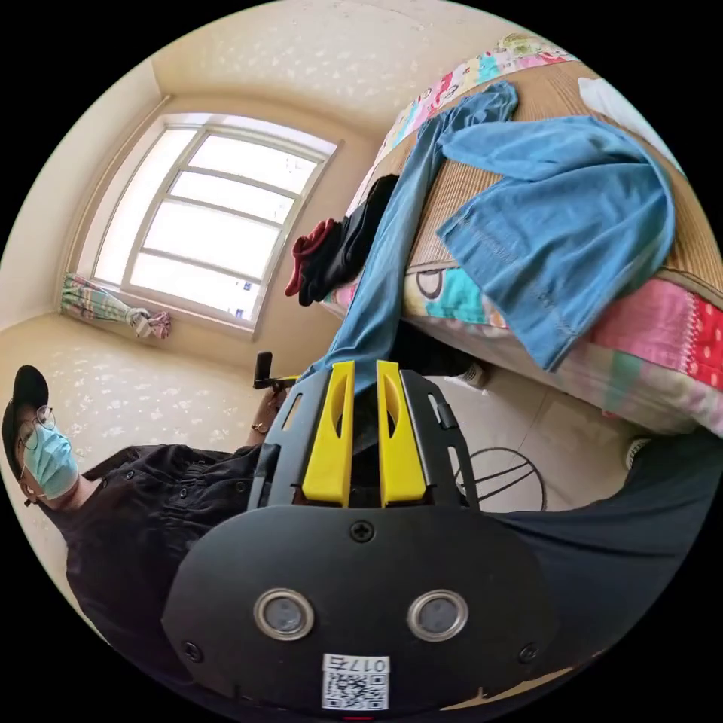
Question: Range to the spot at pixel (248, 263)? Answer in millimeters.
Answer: 1513

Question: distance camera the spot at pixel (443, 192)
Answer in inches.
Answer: 11.6

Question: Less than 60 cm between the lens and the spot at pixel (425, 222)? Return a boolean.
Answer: true

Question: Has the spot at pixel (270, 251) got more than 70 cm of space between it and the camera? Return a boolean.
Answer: true

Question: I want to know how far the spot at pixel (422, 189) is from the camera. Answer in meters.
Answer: 0.330

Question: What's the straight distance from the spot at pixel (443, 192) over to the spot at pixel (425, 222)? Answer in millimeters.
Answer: 76

